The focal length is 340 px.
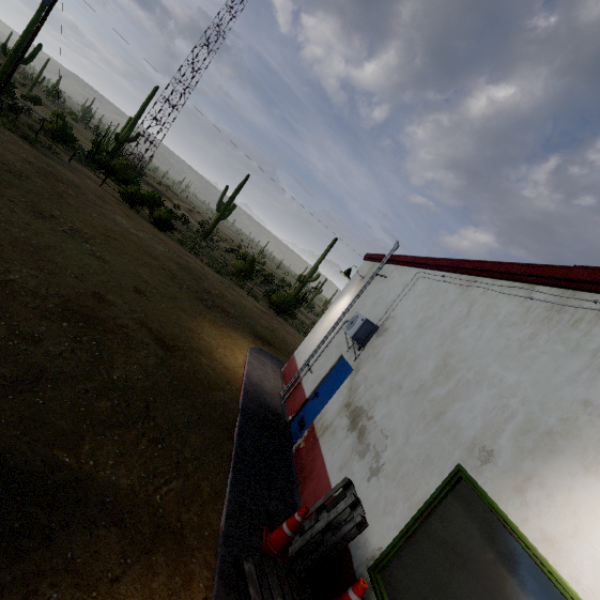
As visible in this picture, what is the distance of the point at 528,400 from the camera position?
3466 mm

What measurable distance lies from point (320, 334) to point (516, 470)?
7761 mm

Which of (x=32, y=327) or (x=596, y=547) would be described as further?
(x=32, y=327)

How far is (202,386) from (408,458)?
457 centimetres

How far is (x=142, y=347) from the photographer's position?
6.99 meters

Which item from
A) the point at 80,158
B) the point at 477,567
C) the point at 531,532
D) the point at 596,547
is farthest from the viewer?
the point at 80,158

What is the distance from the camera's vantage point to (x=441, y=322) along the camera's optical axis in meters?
5.61

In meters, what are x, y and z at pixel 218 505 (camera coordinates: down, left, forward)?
(2.80, 1.11, 4.56)

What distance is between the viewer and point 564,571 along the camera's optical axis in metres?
2.41

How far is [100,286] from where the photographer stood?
327 inches

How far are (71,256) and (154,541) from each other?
765 cm

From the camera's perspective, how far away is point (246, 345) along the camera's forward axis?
39.6 feet

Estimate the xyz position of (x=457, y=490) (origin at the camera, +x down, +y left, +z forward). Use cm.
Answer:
(199, -164, 355)

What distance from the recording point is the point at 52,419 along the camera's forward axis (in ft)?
13.1

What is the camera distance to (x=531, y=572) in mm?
2606

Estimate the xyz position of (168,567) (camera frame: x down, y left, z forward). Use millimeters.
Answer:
(2690, 1322, 3332)

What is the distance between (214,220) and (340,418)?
3796cm

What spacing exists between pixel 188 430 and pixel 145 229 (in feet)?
58.0

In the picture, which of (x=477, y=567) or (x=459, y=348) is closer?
(x=477, y=567)

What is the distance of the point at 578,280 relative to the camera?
12.4ft

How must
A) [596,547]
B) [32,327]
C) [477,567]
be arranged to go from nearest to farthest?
[596,547], [477,567], [32,327]

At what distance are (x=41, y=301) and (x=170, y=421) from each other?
3282 mm

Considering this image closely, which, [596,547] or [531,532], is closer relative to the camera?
[596,547]
